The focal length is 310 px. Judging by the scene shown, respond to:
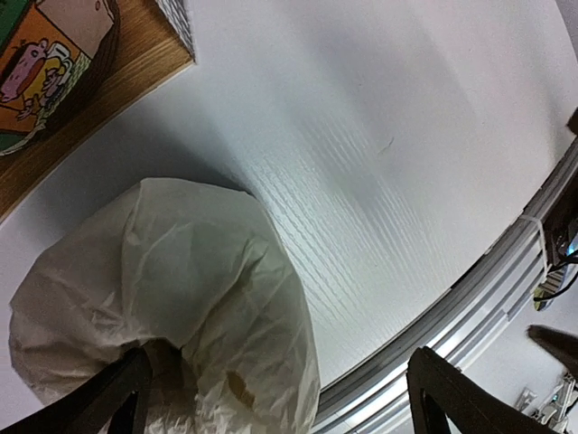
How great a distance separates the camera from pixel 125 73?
14.7cm

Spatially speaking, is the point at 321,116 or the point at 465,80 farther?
the point at 465,80

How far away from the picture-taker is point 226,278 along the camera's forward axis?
0.275 feet

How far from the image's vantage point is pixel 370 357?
24.2 centimetres

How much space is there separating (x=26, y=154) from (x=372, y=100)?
0.743ft

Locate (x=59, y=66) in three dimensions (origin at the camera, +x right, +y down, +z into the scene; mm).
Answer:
(-89, -58, 91)

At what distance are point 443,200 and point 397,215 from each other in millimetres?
48

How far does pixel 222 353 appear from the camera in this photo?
8.0 cm

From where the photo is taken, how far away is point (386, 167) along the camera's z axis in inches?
8.18

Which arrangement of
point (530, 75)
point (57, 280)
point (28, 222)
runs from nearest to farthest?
1. point (57, 280)
2. point (28, 222)
3. point (530, 75)

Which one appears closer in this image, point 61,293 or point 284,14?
point 61,293

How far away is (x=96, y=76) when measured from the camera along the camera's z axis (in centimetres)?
12.6

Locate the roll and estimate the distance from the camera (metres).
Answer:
(172,280), 0.078 metres

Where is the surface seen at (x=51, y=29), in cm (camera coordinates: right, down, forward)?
(-8.0, -6.4, 7.3)

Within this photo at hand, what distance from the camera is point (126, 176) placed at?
0.168 meters

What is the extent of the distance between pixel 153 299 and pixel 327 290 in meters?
0.160

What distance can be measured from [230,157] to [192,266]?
111 mm

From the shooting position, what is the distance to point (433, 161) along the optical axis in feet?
0.712
